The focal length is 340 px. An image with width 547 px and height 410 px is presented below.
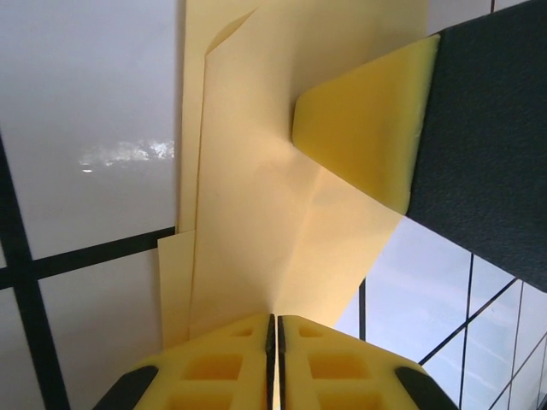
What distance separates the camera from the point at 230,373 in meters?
0.072

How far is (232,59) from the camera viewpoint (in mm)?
82

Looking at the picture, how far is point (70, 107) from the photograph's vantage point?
0.208 ft

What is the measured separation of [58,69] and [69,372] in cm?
6.1

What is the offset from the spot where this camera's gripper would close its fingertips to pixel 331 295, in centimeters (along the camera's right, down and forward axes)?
(1.9, -0.3, 2.5)

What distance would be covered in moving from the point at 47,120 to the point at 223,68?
0.128 feet

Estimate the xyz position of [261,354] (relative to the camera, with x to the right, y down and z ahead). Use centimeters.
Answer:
(-0.2, 3.0, 6.9)

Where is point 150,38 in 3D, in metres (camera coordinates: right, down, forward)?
(-0.025, -0.035, 0.070)

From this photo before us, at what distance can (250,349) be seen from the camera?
7.0 centimetres

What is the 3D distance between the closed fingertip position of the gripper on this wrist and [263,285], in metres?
0.013

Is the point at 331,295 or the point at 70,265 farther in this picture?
the point at 331,295

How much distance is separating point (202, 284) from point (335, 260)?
1.96 inches

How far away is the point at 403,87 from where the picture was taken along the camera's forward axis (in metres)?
0.065

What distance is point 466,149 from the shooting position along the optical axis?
6.3 centimetres

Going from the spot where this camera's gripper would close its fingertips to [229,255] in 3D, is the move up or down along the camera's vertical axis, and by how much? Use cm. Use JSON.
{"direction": "up", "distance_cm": 2.1}

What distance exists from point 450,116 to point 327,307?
77 millimetres

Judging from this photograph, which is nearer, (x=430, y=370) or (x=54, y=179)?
(x=54, y=179)

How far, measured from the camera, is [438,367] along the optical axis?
0.187m

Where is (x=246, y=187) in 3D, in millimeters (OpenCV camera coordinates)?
(-7, -5, 90)

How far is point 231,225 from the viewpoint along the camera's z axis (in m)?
0.089

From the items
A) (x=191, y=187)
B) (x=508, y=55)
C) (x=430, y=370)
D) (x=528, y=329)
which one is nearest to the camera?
(x=508, y=55)

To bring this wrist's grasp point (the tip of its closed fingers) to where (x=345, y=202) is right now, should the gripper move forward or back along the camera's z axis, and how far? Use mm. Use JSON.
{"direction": "forward", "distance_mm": 21}

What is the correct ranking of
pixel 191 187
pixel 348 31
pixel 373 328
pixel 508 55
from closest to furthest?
pixel 508 55 < pixel 191 187 < pixel 348 31 < pixel 373 328

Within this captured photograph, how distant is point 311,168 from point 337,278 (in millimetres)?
42

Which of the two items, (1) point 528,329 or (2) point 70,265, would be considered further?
(1) point 528,329

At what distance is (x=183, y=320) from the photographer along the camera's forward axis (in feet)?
0.279

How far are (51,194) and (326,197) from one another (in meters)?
0.075
